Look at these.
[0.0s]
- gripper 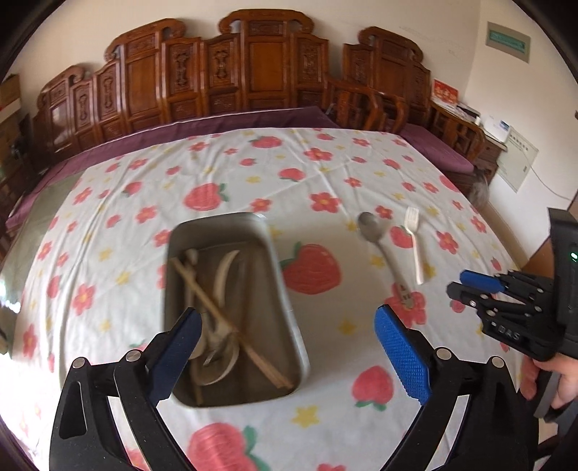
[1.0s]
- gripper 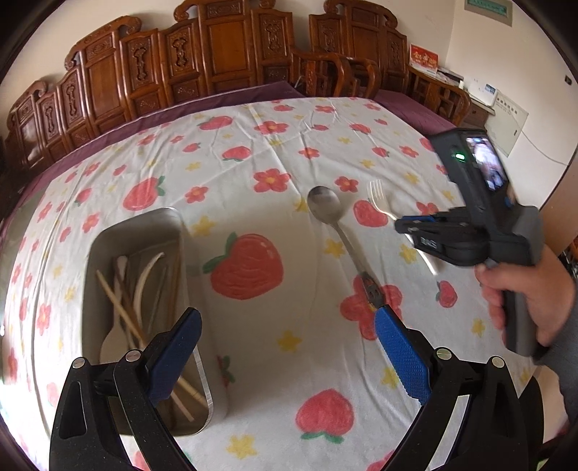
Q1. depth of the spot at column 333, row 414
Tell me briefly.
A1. Approximately 14.7 centimetres.

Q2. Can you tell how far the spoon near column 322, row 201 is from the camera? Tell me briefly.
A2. Around 26.7 centimetres.

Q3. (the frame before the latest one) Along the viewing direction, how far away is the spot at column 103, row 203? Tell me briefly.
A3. I'd estimate 35.4 centimetres.

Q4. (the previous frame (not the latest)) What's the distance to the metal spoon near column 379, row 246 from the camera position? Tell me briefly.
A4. About 31.7 centimetres from the camera.

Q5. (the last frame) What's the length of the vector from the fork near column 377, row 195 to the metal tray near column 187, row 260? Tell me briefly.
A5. My estimate is 25.8 centimetres.

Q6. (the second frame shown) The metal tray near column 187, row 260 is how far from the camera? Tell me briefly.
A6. Depth: 18.2 centimetres.

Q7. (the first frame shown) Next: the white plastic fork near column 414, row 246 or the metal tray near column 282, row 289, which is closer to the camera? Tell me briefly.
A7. Should be the metal tray.

